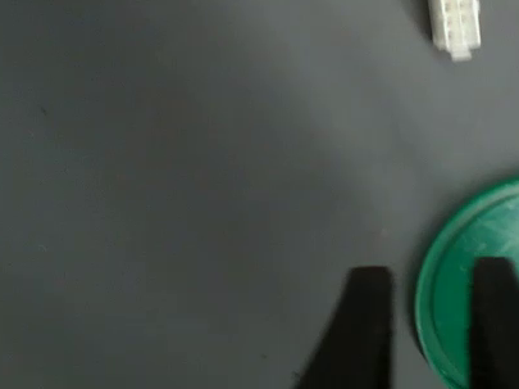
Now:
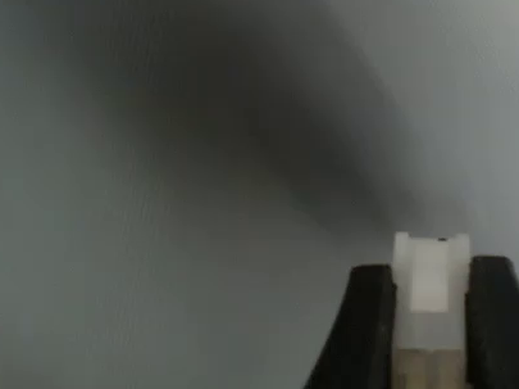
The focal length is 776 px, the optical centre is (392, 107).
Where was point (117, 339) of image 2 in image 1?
[248, 82]
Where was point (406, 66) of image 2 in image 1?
out of view
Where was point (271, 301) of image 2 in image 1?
[346, 54]
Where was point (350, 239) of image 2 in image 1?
[397, 10]
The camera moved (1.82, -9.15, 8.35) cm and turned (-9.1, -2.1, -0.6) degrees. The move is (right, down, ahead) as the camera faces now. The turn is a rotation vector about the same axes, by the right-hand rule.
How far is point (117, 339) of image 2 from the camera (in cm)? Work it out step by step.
Match in image 1: (248, 82)
Lens distortion: small
With the camera's turn undone = (248, 82) rotated by (9.1, 2.1, 0.6) degrees = (276, -44)
Disparity in y = -44 - 339 = -383 px
Pixels from centre = -44 - 107 = -151 px
Depth = (focal length × move down - pixels from centre × move ahead) / disparity = (776 × (-9.15) - (-151) × 8.35) / (-383) = (-7100.4 - (-1260.85)) / (-383) = -5839.55 / (-383) = 15.2 cm
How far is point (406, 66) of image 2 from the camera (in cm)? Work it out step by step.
Match in image 1: out of view, so can't triangulate
Depth by eye ≈ 13.3 cm
